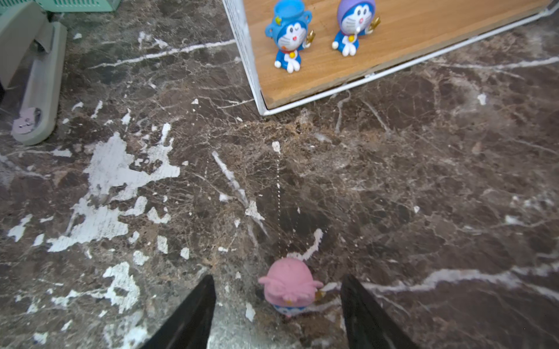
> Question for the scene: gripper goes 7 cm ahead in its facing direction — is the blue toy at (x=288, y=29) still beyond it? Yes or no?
yes
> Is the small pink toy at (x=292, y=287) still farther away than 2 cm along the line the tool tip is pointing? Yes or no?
no
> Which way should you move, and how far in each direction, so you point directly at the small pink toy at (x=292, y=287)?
You'd go 0.7 cm right and 1.1 cm down.
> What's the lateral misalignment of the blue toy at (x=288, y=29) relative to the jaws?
0.7 cm right to line up with the blue toy at (x=288, y=29).
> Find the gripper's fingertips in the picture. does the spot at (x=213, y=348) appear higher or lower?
The spot at (x=213, y=348) is lower in the picture.
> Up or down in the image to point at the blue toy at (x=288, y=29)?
The answer is up.
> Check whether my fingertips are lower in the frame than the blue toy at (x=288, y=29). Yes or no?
Yes.
